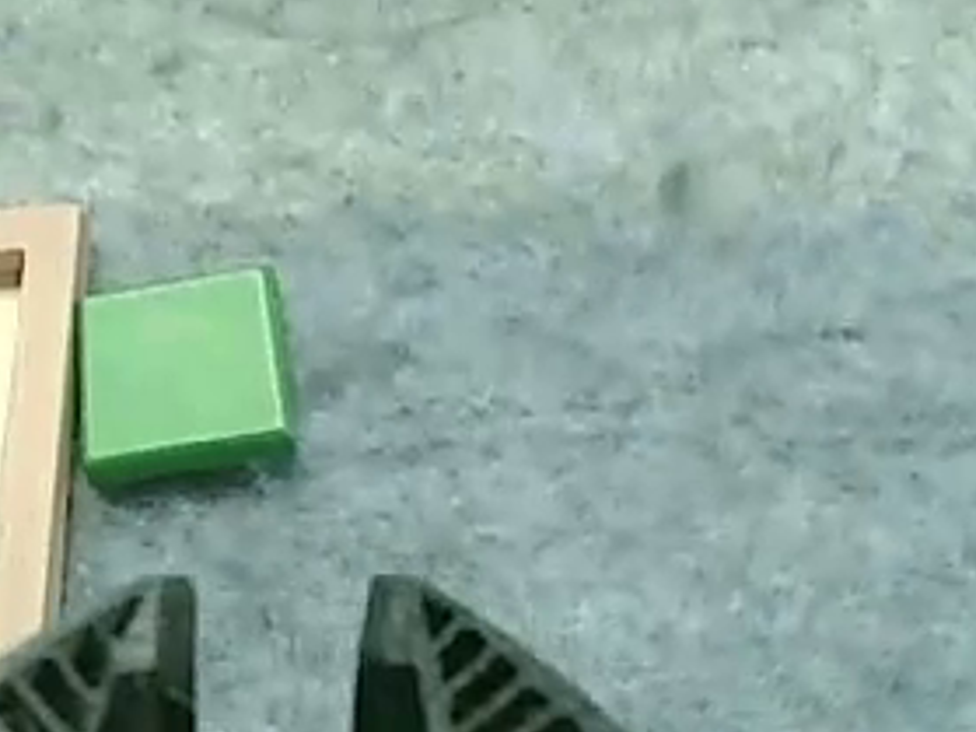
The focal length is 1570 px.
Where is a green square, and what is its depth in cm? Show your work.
Pixel: (180, 358)
Edge pixels: (81, 394), (289, 362)
Apparent size = √((289 − 81)² + (394 − 362)²) = 210 px
Physical size ≈ 3.5 cm
Distance from the camera = focal length × physical size / apparent size = 1570 × 3.5 / 210 = 26.2 cm
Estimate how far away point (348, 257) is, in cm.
28.5
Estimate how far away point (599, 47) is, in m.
0.304
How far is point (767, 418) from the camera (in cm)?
25.7
